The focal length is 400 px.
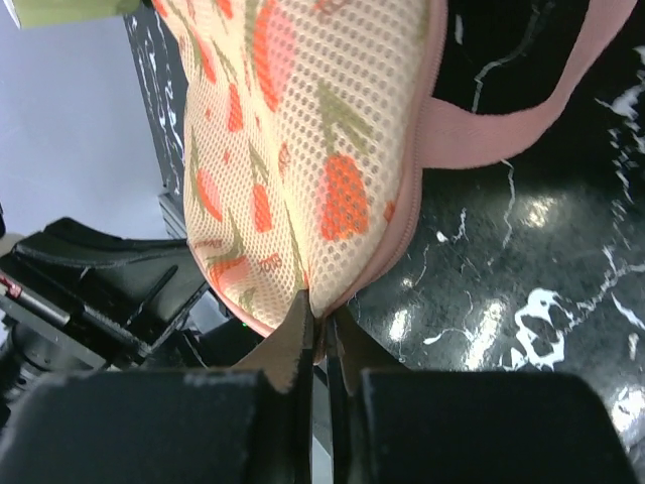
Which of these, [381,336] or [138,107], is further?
[138,107]

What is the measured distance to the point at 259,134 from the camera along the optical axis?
164 mm

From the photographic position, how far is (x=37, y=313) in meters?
0.219

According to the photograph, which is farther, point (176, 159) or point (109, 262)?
point (176, 159)

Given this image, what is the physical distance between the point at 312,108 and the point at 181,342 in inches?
15.38

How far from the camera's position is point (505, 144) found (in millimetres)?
136

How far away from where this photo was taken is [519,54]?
5.62 inches

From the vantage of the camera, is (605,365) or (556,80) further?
(605,365)

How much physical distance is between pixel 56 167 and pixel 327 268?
56.4 centimetres

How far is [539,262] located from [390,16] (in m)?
0.119

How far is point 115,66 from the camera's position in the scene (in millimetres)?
502

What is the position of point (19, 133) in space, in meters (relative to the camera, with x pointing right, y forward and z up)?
(-0.382, 0.486, 0.140)

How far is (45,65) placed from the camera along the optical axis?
18.31 inches

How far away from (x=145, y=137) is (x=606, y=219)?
0.588 metres

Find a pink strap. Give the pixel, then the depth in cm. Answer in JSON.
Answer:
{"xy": [504, 131], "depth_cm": 13.4}

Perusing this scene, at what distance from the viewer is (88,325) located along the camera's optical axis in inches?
9.20

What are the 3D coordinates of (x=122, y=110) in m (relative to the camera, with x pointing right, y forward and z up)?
(-0.281, 0.538, 0.187)

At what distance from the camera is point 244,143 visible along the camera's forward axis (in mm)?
177
